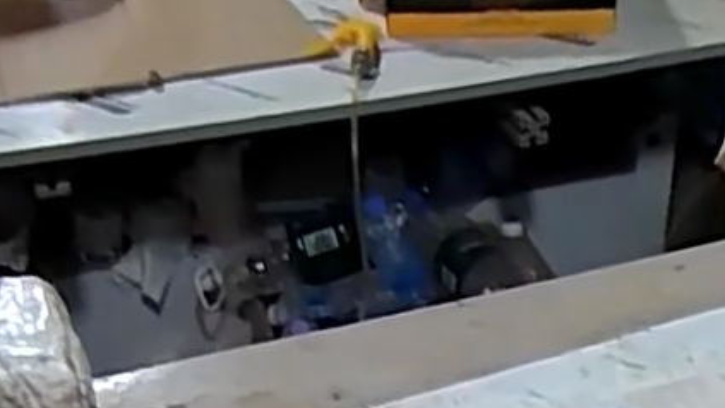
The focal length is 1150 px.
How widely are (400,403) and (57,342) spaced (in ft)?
0.79

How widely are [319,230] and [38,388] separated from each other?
108.8cm

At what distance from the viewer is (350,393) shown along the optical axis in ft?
2.74

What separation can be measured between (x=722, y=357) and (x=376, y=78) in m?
0.75

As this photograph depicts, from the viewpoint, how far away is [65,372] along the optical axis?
0.72 m

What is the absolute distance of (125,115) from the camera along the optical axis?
1514 mm

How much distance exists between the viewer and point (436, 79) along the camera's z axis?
4.948ft

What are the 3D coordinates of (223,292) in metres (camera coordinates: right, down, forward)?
(-0.226, 0.145, 1.880)

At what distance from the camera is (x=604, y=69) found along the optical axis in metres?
1.57

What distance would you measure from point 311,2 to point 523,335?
118.1 cm

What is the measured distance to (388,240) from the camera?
5.681ft

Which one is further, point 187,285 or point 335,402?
point 187,285

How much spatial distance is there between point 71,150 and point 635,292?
77.1 cm

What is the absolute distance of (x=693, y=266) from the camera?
97.5cm

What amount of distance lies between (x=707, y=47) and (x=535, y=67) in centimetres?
23.3

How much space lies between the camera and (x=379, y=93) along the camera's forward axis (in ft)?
4.89

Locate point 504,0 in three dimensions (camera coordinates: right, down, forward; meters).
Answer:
(0.204, -0.289, 1.657)

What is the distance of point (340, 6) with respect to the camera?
191.9cm

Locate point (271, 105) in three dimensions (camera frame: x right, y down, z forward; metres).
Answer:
(-0.118, -0.128, 1.523)
